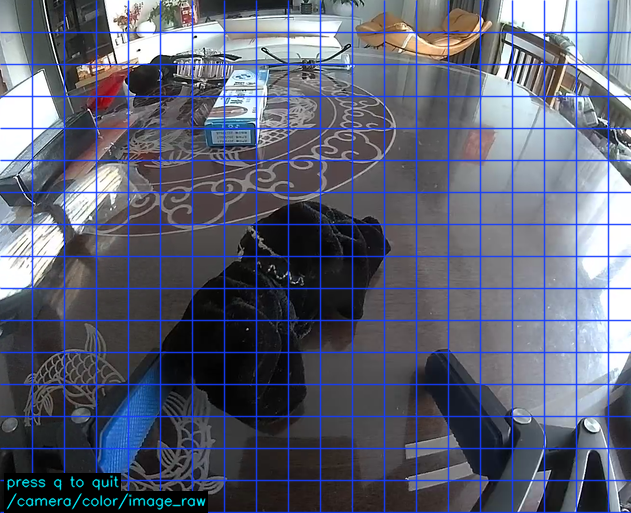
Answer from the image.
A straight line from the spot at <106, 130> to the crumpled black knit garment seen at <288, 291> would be 10.5 inches long.
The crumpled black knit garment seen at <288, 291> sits 3.9 inches from the camera.
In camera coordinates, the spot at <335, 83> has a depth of 12.4 inches.
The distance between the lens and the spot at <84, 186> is 5.5 inches.
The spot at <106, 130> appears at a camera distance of 8.7 inches.
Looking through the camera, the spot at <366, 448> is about 3.6 inches away.
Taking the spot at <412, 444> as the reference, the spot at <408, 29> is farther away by 49.8 inches.
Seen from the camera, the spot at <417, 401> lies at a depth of 4.0 inches.
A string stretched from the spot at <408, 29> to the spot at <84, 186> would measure 76.5 inches.
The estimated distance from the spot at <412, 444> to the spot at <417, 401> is 0.7 inches.
